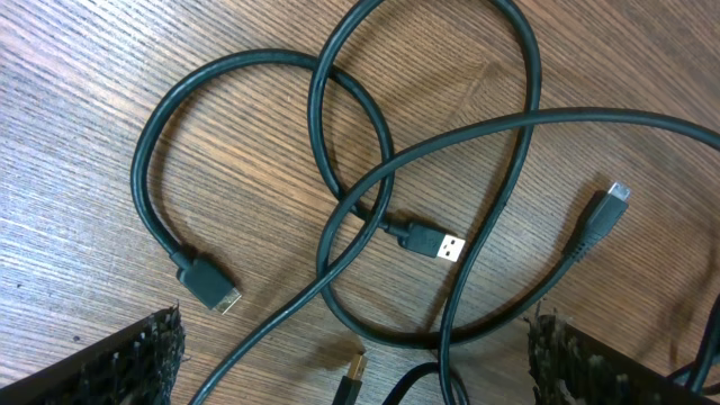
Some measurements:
### What advance is still needed to bring the fingertips level with the black USB plug near (200,276)?
Close to 5.4 cm.

### Is the black USB plug near (200,276) leftward or rightward of the gripper?
The answer is left.

